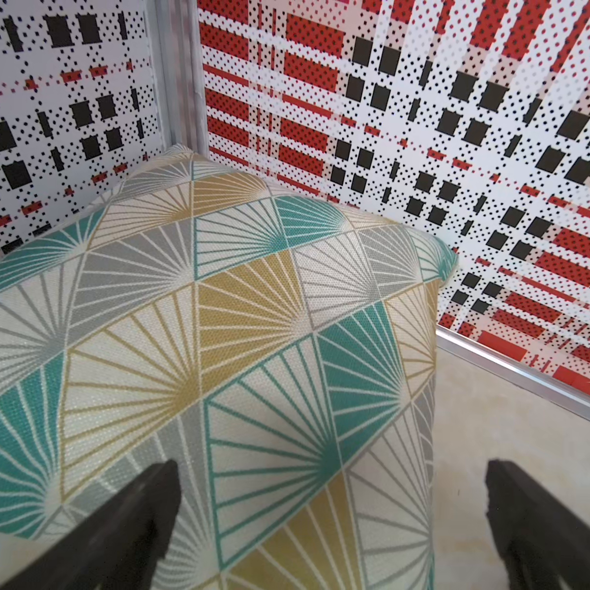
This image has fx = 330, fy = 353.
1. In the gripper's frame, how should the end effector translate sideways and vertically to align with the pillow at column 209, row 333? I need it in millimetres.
left: 70 millimetres and down: 20 millimetres
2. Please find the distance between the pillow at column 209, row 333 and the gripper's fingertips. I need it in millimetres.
125 millimetres
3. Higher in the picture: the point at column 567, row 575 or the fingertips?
the fingertips
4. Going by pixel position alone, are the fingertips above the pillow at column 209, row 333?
no
